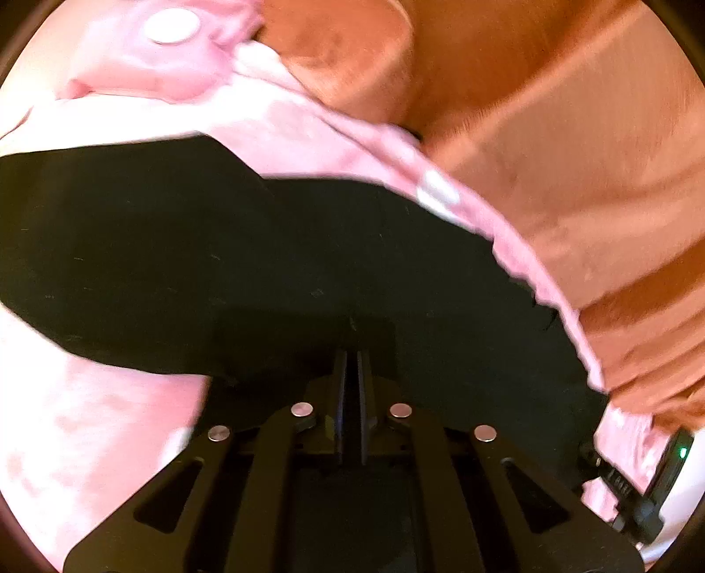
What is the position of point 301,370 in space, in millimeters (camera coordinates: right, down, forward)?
(-23, 38, 119)

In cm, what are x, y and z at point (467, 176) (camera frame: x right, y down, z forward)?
(11.3, -10.8, 23.2)

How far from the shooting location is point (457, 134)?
207mm

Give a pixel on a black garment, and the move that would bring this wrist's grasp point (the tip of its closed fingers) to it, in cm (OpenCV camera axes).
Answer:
(265, 263), offset (-4.3, -4.7, 0.1)

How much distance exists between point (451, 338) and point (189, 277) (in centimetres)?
16.0

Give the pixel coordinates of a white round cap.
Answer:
(170, 27)

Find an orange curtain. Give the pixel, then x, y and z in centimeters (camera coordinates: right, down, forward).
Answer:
(551, 109), at (15.1, -13.4, 12.8)

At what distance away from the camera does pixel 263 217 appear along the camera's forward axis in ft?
0.46

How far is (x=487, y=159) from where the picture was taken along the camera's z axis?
0.20 m

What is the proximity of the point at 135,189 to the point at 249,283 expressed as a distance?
0.09m

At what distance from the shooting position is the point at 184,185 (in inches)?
4.62

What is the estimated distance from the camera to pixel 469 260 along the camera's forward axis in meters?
0.21

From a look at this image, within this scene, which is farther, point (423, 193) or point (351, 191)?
point (423, 193)

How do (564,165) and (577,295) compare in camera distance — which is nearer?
(564,165)

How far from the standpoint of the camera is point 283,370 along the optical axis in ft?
0.38

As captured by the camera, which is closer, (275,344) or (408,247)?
(275,344)

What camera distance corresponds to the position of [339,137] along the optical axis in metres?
0.21

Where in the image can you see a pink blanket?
(87, 432)

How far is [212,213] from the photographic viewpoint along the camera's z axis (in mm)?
123

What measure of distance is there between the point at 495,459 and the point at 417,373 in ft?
0.32

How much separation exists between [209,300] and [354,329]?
0.244 feet
